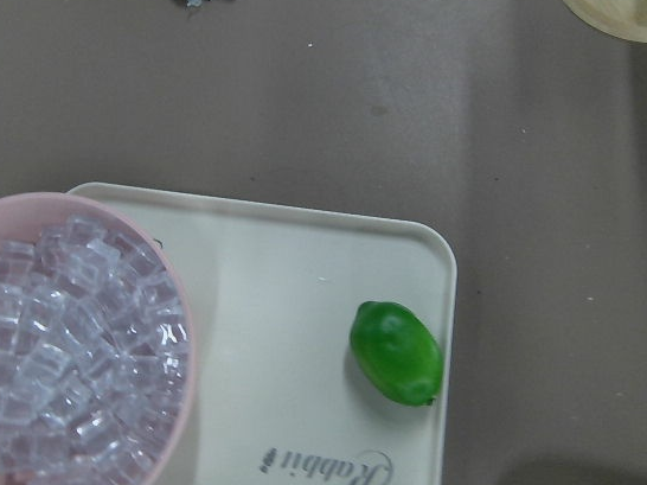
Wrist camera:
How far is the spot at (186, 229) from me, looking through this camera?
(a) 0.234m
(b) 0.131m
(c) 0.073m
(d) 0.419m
d
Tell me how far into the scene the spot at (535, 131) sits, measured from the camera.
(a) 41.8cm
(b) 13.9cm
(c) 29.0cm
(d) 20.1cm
a
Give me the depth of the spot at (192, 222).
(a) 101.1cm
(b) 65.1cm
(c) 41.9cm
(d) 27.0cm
c
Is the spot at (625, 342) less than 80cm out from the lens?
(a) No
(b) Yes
b
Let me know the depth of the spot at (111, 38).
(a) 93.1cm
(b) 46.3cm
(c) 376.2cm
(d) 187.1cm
b
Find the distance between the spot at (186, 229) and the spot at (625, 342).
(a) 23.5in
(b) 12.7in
b
